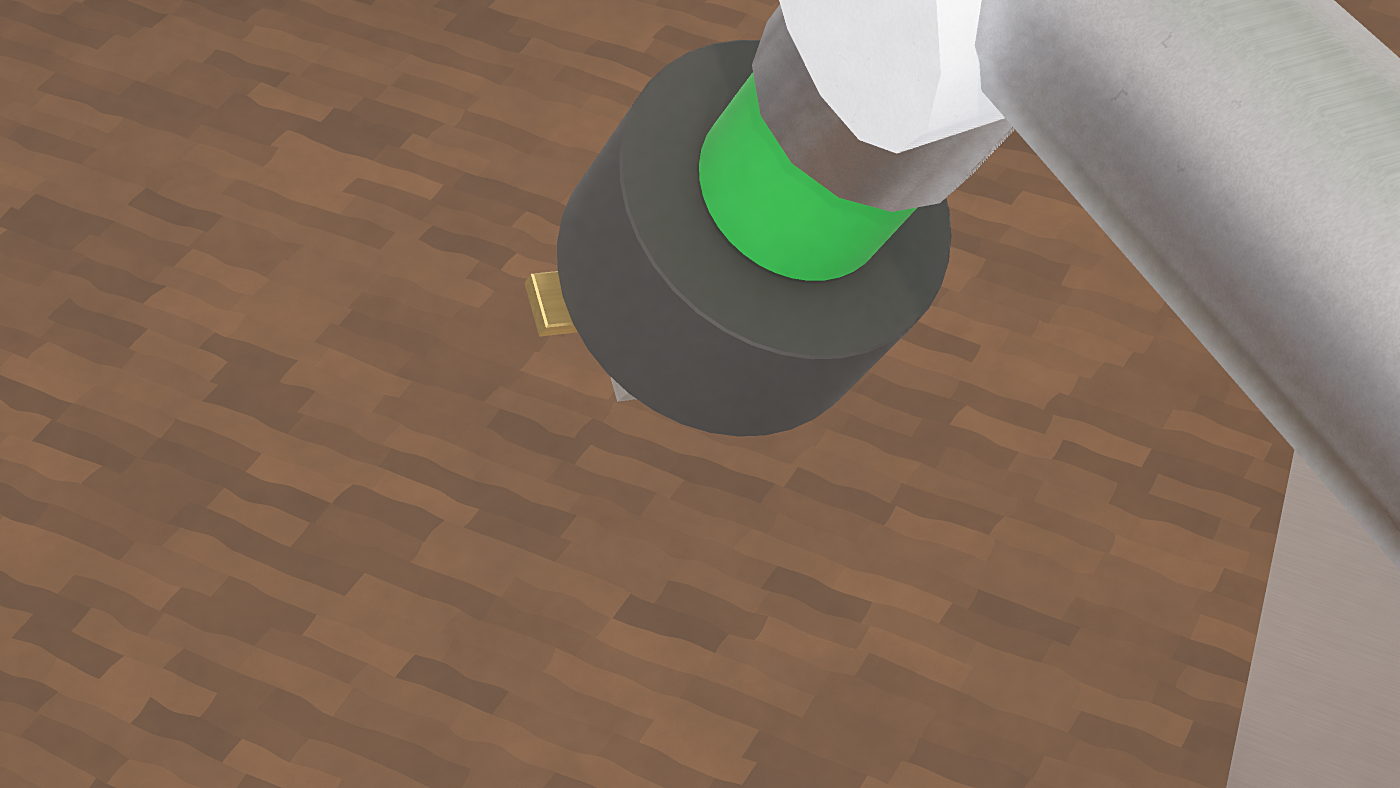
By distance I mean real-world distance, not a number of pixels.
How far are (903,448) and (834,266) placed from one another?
1315 mm

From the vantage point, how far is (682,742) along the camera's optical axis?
1713mm

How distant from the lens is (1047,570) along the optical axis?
1.819m

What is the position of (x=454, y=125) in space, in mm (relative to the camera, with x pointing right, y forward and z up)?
(-201, 2183, 219)

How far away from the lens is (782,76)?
1.818 feet

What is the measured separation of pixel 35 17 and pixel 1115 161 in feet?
6.513

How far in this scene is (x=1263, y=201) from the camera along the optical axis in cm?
40.9

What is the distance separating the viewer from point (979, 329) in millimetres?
1997

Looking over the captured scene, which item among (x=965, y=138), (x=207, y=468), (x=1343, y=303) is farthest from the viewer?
(x=207, y=468)

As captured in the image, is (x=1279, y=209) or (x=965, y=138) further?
(x=965, y=138)

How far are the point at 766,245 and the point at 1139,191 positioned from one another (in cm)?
16.8

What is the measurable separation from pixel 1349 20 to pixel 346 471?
1.502 m

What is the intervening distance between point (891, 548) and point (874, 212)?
4.172 feet

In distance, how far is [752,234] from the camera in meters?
0.592

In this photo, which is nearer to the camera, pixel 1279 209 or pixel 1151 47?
pixel 1279 209

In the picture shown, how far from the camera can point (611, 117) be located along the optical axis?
2188mm

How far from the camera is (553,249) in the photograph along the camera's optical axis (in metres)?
2.068

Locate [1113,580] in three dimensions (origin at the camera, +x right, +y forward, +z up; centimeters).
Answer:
(28.1, 181.1, -12.7)

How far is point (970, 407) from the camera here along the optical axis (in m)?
1.936

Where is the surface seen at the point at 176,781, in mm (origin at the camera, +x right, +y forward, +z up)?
(-332, 1694, -246)

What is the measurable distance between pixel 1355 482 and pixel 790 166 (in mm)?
206

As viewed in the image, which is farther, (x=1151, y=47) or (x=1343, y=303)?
(x=1151, y=47)

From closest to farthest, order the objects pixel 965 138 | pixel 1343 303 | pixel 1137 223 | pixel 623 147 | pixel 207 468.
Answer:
pixel 1343 303 → pixel 1137 223 → pixel 965 138 → pixel 623 147 → pixel 207 468
